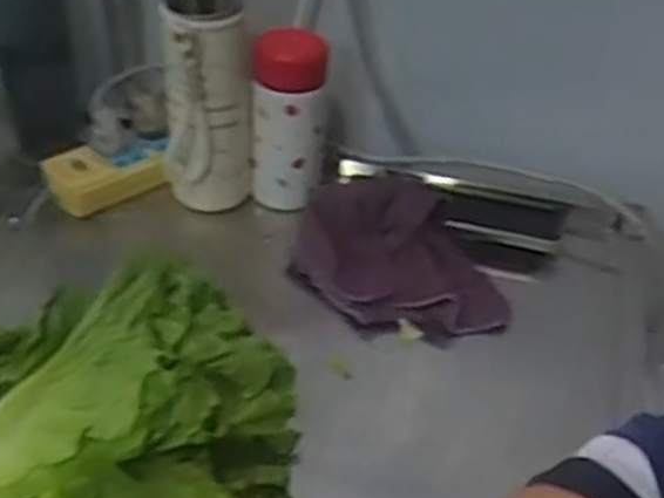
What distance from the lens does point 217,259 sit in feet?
2.64

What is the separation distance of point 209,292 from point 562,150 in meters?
0.38

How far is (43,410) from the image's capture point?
1.582 feet

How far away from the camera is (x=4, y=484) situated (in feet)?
1.53

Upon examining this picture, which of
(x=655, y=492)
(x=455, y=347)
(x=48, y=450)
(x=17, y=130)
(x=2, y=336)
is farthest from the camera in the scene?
(x=17, y=130)

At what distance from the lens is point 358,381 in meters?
0.68

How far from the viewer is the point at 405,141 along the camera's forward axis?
90.8cm

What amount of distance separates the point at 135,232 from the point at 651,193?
1.573 ft

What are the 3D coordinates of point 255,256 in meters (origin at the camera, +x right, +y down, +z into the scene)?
(-0.069, 0.006, 0.801)

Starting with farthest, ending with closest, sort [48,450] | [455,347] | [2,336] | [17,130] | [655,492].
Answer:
[17,130] → [455,347] → [2,336] → [48,450] → [655,492]

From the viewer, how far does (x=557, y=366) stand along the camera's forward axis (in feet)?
2.40

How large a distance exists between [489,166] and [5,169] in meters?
0.48

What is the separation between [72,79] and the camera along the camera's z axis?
2.993 ft

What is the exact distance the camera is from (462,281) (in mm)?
750

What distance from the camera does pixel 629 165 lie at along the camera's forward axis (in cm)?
78.8

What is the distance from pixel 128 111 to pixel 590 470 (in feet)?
2.29

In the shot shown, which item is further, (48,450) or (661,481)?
(48,450)

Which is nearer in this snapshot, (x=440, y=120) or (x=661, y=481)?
(x=661, y=481)

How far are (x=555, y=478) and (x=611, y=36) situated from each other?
306 millimetres

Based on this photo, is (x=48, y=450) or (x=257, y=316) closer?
(x=48, y=450)

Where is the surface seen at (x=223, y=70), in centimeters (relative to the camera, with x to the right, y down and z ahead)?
(-9.3, -15.2, 76.6)

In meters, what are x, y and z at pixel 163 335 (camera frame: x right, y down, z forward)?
(-0.096, 0.050, 0.507)

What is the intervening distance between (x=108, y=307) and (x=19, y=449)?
0.313ft
